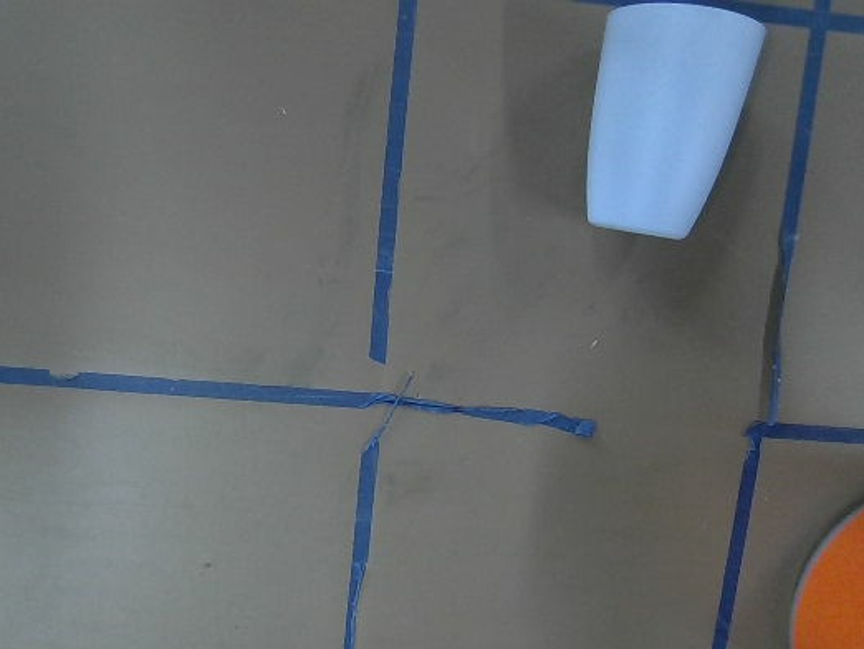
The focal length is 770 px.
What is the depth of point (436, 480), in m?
0.470
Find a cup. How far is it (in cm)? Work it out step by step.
Position in the image: (669, 115)
Edges: (592, 104), (735, 131)
Size in pixels = sqrt((735 - 592)^2 + (131 - 104)^2) = 146 px
Physical size ≈ 7.2 cm
Distance from the camera = focal length * physical size / size in pixels = 770 * 7.2 / 146 = 38.0 cm
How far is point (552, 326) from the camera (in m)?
0.458
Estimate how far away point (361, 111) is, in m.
0.431
